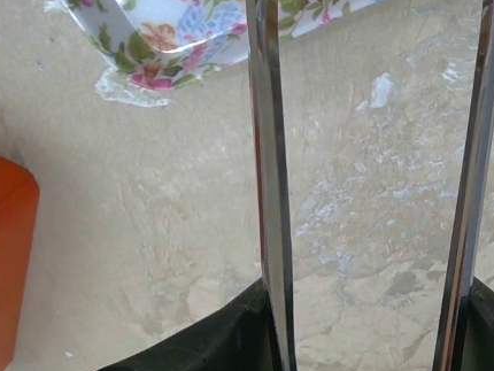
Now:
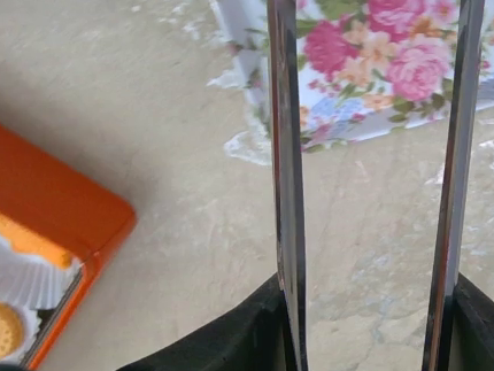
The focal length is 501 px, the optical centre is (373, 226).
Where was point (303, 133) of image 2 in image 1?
[177, 62]
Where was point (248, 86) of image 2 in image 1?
[72, 6]
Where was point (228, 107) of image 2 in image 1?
[79, 38]
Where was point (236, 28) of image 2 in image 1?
out of view
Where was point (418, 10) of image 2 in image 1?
out of view
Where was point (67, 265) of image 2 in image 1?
out of view
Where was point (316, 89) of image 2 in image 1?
out of view
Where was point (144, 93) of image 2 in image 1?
out of view
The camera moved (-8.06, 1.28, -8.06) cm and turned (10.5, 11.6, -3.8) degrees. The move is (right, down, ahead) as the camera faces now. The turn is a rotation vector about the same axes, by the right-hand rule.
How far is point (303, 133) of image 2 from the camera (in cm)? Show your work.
Match in image 1: (177, 62)
Lens distortion: small
Without the rotation = (177, 62) rotated by (-10.5, -11.6, 3.8) degrees = (70, 131)
Disparity in x = 70 − 303 = -233 px
Pixels from centre = 70 − 373 = -303 px
Depth = (focal length × move right − pixels from centre × move ahead) / disparity = (501 × (-8.06) − (-303) × (-8.06)) / (-233) = (-4038.06 − 2442.18) / (-233) = -6480.24 / (-233) = 27.8 cm
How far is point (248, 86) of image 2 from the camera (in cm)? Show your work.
Match in image 1: (72, 6)
Lens distortion: small
Without the rotation = (72, 6) rotated by (-10.5, -11.6, 3.8) degrees = (-44, 60)
Disparity in x = -44 − 248 = -292 px
Pixels from centre = -44 − 373 = -417 px
Depth = (focal length × move right − pixels from centre × move ahead) / disparity = (501 × (-8.06) − (-417) × (-8.06)) / (-292) = (-4038.06 − 3361.02) / (-292) = -7399.08 / (-292) = 25.3 cm
